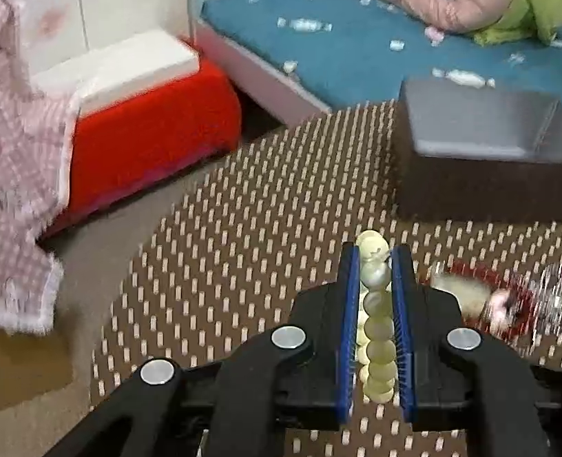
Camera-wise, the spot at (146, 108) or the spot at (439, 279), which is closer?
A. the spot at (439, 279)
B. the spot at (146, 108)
A
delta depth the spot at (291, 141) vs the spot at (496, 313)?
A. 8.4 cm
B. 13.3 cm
B
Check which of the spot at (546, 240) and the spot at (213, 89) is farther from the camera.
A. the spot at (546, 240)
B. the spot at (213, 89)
B
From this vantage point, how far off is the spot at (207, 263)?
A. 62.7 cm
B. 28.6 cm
B
